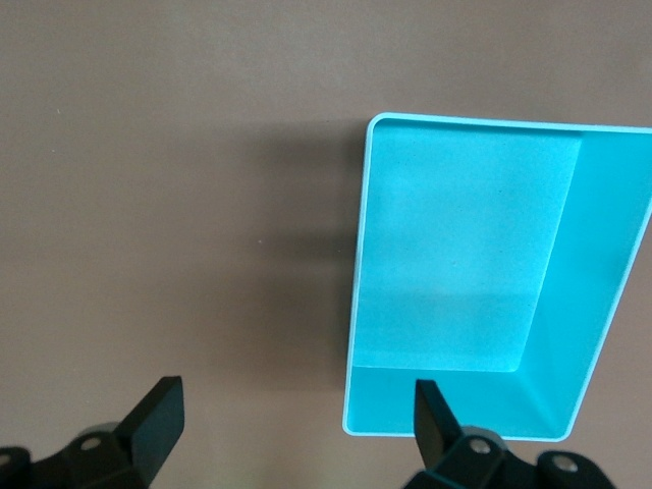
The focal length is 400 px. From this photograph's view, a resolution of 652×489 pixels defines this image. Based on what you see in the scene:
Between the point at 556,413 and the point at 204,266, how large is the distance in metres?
0.421

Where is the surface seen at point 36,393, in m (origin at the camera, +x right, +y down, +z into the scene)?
(-0.385, 0.194, 0.514)

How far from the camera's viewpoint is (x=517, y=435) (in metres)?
0.416

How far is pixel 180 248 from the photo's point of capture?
44.0cm

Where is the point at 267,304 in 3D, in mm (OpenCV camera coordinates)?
(-72, 68, 466)

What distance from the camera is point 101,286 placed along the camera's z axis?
0.457 metres

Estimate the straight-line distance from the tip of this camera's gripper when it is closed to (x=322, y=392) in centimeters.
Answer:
37.5

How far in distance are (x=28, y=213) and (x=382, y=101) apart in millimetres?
396

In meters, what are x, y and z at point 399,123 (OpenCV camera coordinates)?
(0.071, -0.121, 0.390)

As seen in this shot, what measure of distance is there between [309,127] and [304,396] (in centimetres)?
34.0

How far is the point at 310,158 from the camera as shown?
1.327 ft

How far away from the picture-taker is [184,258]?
1.458 feet

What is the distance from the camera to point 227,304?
46.5 cm

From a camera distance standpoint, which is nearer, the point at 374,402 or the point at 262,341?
the point at 374,402

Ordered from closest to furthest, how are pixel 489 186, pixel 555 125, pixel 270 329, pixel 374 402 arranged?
1. pixel 555 125
2. pixel 489 186
3. pixel 374 402
4. pixel 270 329

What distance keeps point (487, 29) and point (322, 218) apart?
239mm

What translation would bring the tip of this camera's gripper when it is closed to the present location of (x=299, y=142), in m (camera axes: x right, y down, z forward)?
(-0.019, -0.165, 0.235)

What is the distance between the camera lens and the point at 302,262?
447 mm

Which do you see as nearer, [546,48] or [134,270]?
[546,48]

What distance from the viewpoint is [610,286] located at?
357 millimetres

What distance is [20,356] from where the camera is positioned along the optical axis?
49.2cm

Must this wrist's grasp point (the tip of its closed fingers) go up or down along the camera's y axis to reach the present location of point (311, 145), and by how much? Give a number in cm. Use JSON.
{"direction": "up", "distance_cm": 16.2}

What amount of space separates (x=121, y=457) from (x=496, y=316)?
450 millimetres

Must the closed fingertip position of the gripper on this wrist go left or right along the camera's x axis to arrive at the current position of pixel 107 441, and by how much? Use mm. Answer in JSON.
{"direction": "left", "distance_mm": 51}

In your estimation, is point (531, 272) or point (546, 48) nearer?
point (546, 48)

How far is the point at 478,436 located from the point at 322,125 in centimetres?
33.6

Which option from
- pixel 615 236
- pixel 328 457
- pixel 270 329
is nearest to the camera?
pixel 615 236
